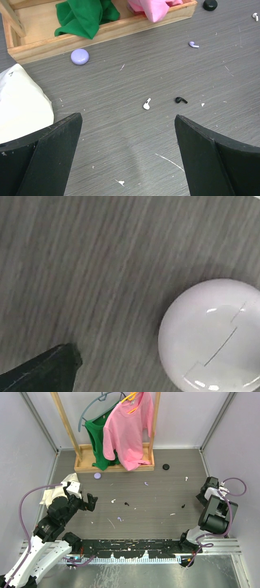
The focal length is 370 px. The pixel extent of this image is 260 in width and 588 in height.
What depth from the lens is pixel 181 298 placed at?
5.61 inches

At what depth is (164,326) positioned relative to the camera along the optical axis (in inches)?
5.68

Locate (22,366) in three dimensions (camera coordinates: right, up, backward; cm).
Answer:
(-3.3, -2.3, -12.2)

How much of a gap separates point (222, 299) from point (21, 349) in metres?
0.083

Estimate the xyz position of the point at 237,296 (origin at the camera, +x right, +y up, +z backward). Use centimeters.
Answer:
(4.1, -0.1, -13.7)

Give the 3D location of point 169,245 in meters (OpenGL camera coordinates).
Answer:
(0.016, 0.019, -0.145)

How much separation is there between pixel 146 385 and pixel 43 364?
0.173 ft

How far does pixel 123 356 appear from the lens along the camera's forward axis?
0.157 m

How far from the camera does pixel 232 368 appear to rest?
141mm

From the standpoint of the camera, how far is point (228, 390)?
14.3cm

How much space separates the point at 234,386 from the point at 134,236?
2.78 inches

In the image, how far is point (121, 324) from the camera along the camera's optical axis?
0.503ft

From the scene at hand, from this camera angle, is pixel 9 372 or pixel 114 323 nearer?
pixel 9 372

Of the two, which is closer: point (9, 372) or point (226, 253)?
point (9, 372)

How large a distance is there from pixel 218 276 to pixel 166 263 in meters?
0.022

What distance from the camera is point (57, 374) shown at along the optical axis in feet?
0.443

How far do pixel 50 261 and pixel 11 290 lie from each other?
0.019 meters

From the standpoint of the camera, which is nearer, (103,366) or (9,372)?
(9,372)

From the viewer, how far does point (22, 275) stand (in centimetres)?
14.8

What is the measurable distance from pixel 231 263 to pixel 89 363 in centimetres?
7.1

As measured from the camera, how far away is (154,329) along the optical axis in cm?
15.4
